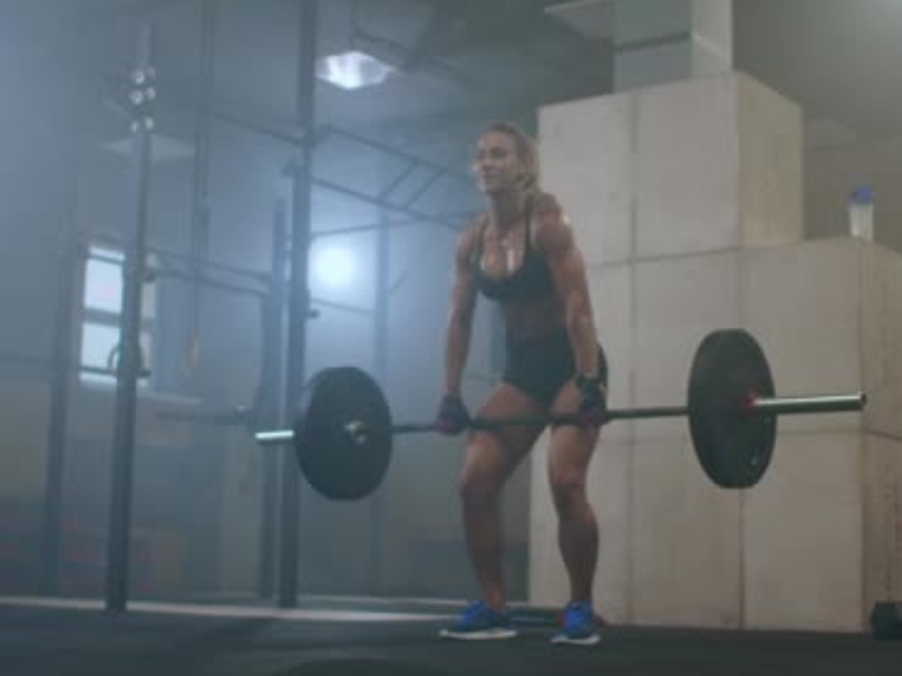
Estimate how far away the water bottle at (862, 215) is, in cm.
582.0
